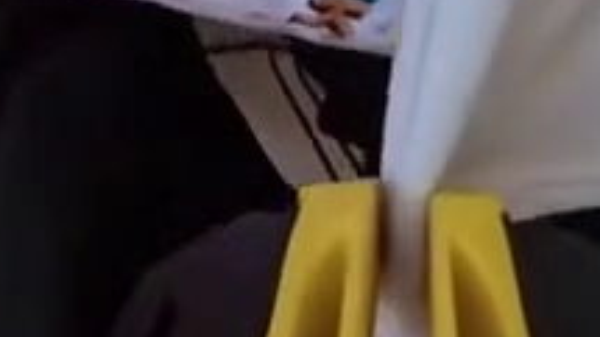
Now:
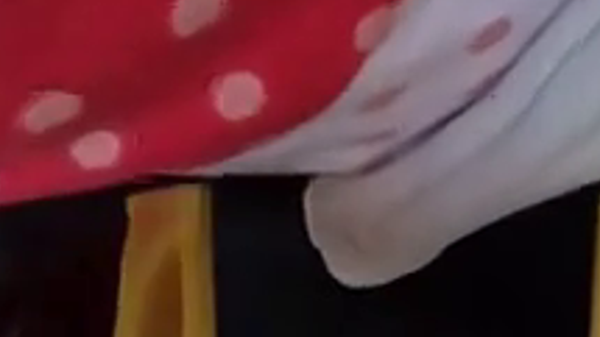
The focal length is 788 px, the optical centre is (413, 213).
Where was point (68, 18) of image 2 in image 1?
out of view
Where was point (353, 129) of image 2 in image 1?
out of view
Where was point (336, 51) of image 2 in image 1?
out of view
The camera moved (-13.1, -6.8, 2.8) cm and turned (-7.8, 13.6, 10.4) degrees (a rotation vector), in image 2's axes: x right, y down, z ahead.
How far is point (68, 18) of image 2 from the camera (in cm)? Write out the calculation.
Same point in image 1: out of view, so can't triangulate
Estimated depth ≈ 7.7 cm
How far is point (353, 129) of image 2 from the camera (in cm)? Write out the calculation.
Same point in image 1: out of view, so can't triangulate
Estimated depth ≈ 13.2 cm
